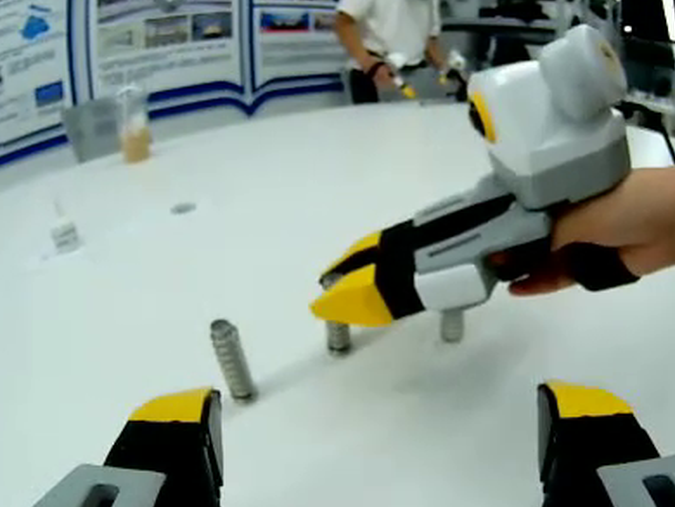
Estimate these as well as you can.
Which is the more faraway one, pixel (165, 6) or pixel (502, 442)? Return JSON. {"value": "pixel (165, 6)"}
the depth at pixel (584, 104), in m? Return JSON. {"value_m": 0.11}
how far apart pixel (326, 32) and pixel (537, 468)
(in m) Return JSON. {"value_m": 2.70}
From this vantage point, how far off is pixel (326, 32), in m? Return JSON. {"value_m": 2.26}
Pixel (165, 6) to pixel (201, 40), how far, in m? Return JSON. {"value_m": 0.33}
